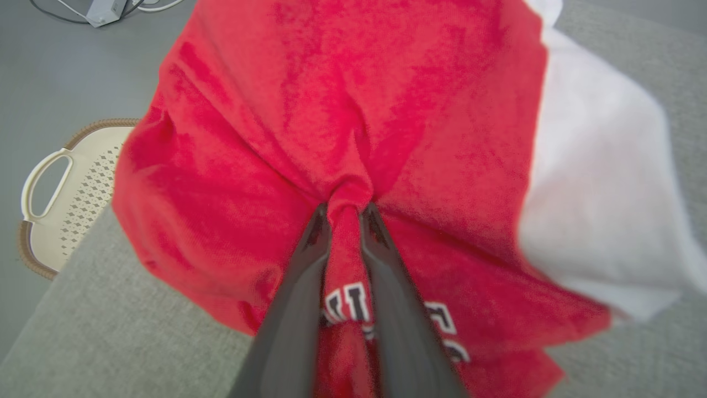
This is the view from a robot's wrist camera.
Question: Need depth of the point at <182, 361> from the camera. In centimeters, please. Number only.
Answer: 8.5

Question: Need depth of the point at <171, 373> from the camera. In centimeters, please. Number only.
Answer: 8.3

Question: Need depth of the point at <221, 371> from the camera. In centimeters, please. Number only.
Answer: 8.3

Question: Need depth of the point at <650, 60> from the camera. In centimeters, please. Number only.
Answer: 10.6

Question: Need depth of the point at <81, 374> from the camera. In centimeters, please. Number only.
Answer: 8.5

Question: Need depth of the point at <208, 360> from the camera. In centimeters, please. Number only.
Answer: 8.5

